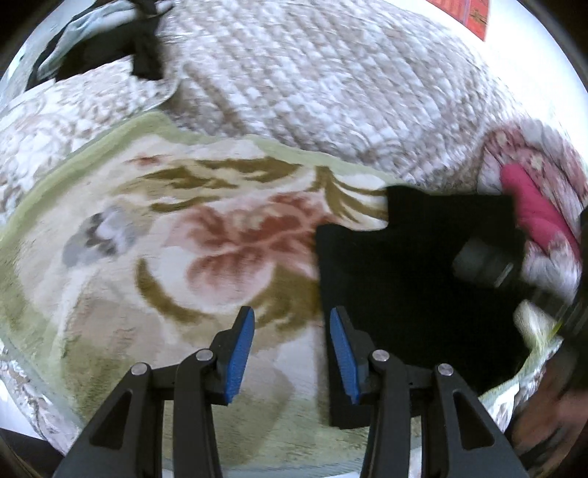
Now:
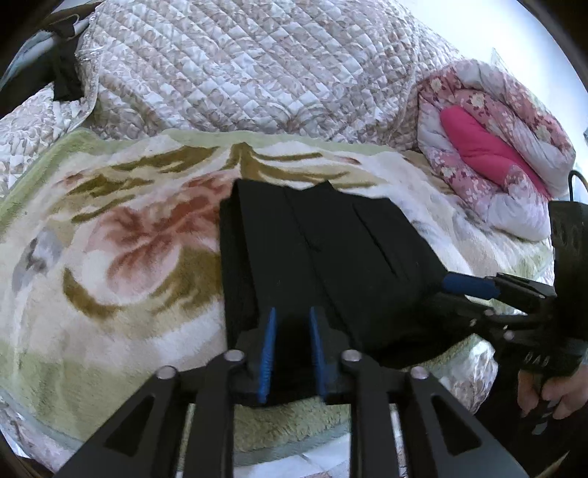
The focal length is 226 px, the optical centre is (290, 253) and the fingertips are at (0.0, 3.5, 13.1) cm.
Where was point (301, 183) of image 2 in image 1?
[378, 221]
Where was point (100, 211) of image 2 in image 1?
[182, 206]
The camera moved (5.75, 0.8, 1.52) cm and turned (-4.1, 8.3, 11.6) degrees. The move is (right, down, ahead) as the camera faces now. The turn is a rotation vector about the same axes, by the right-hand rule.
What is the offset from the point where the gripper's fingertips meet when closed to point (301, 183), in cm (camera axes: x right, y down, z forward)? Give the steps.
Match in image 1: (378, 221)
Lens distortion: too large to triangulate
Depth by eye ≈ 31.3 cm
Right of the camera ≈ 1.5 cm
Down from the camera ≈ -10.0 cm
From the fingertips = (right, down, depth) - fingertips = (1.5, -10.0, 31.3) - (0.0, 3.5, 13.1) = (1.5, -13.5, 18.2) cm
Would the fingertips close on that exact spot? no
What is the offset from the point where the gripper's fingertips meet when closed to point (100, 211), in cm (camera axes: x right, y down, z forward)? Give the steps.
Match in image 1: (182, 206)
Lens distortion: too large to triangulate
Depth by eye ≈ 18.7 cm
Right of the camera ≈ -21.7 cm
Down from the camera ≈ -4.7 cm
From the fingertips = (right, down, depth) - fingertips = (-21.7, -4.7, 18.7) - (0.0, 3.5, 13.1) = (-21.7, -8.2, 5.6) cm
Would the fingertips close on that exact spot? no
